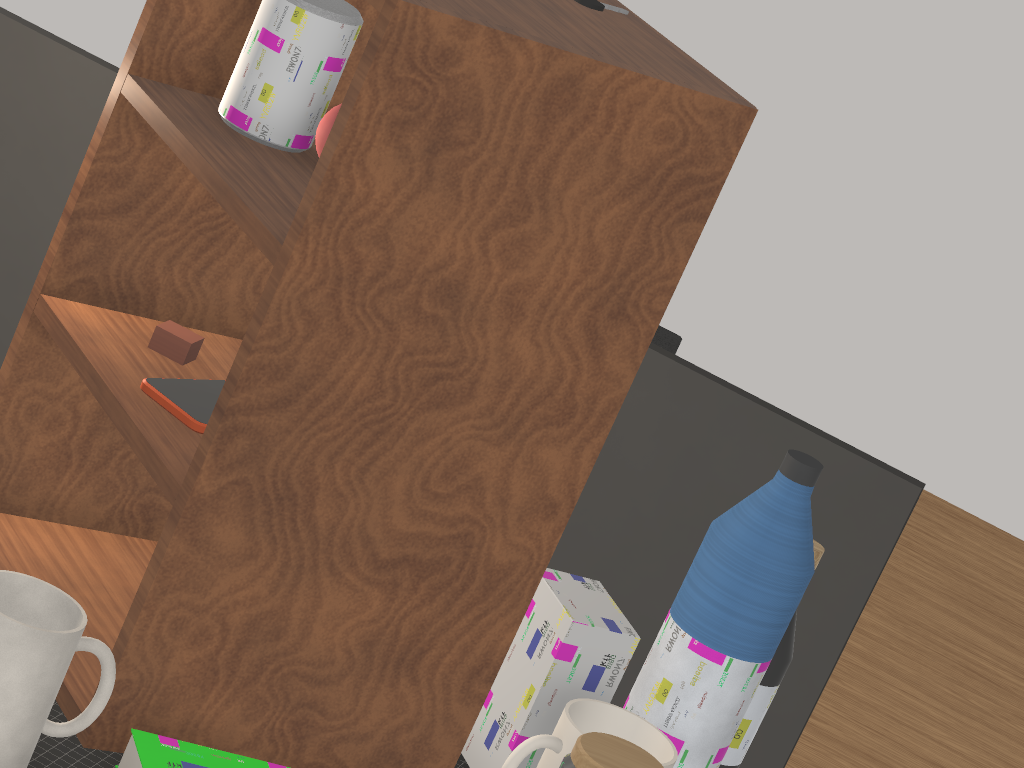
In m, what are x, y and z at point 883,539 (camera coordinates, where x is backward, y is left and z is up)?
(-2.724, -0.324, -0.136)

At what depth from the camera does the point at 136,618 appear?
2.133 meters

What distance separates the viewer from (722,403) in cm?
274.7

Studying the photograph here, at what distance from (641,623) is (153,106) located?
2.562 ft

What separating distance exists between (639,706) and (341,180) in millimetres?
583

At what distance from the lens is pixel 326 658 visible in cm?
221.8

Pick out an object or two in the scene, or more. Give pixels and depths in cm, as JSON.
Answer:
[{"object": "can", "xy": [289, 71], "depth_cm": 226.0}, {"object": "block", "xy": [176, 342], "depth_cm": 234.2}]

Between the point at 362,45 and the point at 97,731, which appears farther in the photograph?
the point at 362,45

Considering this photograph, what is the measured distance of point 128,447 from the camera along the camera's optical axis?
245.7cm

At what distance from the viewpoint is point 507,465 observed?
7.251ft

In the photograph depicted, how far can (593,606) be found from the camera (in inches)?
92.75

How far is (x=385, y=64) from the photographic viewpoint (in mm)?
2017

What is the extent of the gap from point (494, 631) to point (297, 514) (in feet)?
0.673

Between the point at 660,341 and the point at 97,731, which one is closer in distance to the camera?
the point at 97,731

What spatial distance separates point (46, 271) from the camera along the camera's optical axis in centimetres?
235.7

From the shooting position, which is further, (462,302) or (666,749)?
(666,749)

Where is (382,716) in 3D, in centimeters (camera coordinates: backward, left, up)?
(-226.5, 9.4, -24.1)

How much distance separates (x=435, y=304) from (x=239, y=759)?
0.348 meters
